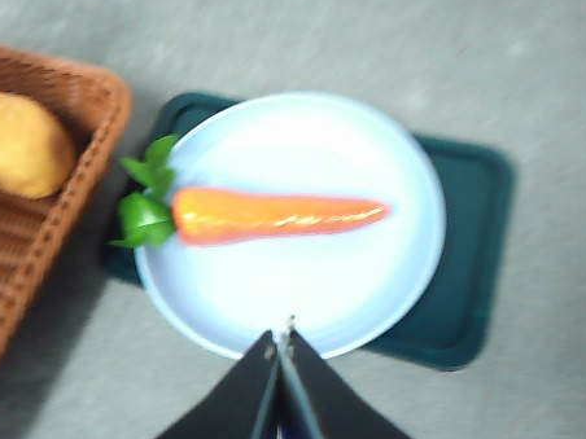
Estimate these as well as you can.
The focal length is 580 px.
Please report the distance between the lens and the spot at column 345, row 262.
38.6cm.
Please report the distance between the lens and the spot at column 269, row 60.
48.4cm.
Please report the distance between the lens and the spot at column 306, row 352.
11.4cm.
